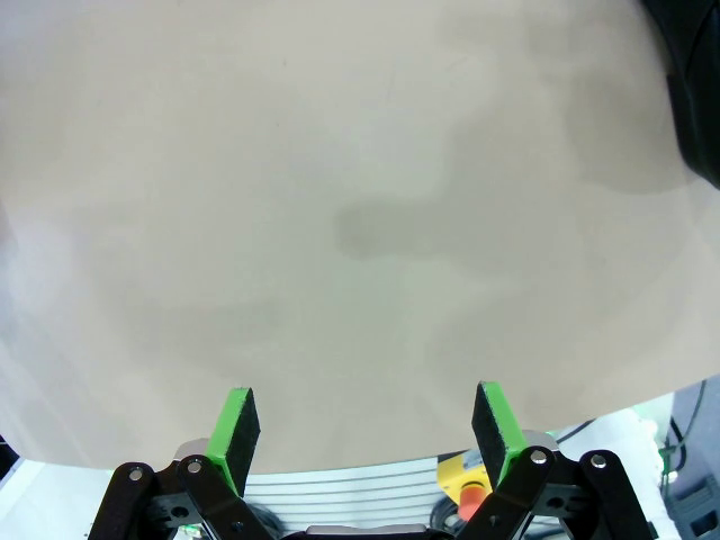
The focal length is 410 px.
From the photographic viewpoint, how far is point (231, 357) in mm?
326

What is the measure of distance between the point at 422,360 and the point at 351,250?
0.328ft

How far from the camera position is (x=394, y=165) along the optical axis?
0.241 m

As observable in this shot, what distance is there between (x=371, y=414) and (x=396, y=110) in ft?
0.779

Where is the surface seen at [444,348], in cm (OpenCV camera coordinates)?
(6.2, 5.1, 29.2)

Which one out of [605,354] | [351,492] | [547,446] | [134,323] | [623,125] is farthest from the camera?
[351,492]

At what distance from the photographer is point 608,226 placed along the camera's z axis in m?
0.235

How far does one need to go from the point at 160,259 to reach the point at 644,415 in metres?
0.576

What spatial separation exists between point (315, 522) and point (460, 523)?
27.2cm

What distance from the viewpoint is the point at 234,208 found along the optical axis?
0.268 m

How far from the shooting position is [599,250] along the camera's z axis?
0.243m

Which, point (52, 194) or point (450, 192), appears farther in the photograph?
point (52, 194)

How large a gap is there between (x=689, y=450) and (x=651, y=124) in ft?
1.761

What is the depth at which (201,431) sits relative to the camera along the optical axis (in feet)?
1.240

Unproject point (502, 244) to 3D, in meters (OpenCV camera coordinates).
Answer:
(0.092, -0.022, 0.252)

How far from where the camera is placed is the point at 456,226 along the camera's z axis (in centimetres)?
25.2

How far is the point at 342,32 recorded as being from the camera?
210 mm

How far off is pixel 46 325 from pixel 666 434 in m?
0.800

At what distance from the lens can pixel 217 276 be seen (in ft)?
0.963

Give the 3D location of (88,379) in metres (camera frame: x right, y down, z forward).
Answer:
(-0.308, 0.114, 0.381)

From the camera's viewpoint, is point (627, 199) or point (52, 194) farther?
point (52, 194)

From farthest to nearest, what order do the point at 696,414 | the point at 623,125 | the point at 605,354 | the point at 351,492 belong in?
the point at 351,492, the point at 696,414, the point at 605,354, the point at 623,125

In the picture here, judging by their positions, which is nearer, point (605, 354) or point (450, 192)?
point (450, 192)
